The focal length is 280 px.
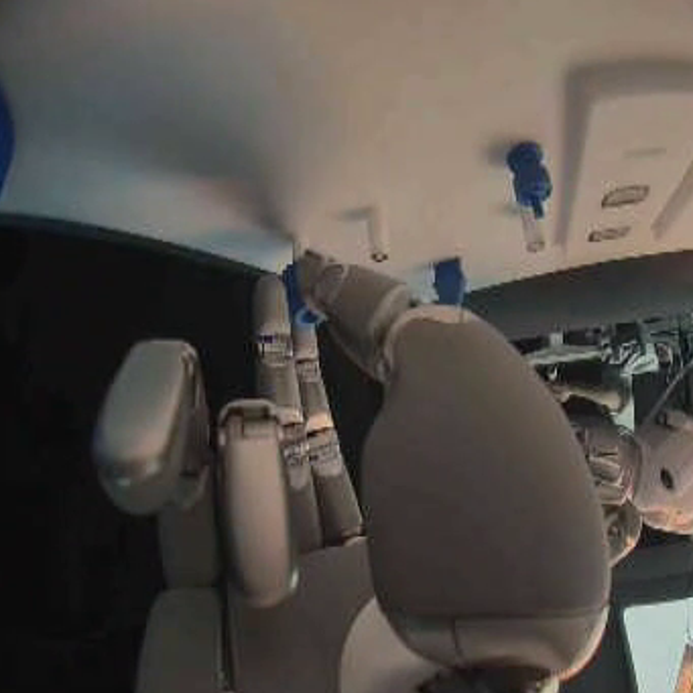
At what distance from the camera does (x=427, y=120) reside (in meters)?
0.074

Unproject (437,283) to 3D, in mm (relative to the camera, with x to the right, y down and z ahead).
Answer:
(60, -34, 175)

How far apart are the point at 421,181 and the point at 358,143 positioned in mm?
33

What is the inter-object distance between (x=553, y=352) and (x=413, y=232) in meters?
1.550

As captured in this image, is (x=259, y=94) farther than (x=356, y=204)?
No

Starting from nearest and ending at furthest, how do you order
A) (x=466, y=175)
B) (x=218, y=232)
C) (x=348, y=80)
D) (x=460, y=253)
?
(x=348, y=80)
(x=466, y=175)
(x=218, y=232)
(x=460, y=253)

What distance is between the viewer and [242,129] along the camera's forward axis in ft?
0.236

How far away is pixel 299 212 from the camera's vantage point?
0.116 m

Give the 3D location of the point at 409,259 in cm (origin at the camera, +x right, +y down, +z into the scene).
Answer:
(3.9, -4.5, 16.9)

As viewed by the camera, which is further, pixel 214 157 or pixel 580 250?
pixel 580 250

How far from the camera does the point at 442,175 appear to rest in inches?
3.87

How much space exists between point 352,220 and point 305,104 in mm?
62

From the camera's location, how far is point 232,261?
147 mm

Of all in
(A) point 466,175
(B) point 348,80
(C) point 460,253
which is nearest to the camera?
(B) point 348,80

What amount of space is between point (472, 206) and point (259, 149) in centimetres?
9.4

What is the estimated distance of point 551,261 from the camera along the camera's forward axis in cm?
16.2

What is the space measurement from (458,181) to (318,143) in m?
0.058

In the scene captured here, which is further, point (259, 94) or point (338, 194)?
point (338, 194)

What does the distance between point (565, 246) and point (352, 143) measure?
14.3 cm

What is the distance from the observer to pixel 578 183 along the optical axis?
79 mm

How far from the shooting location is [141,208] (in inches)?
3.59

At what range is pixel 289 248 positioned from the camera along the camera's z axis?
14.5 centimetres

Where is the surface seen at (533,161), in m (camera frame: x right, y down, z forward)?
(0.065, -0.055, 0.076)
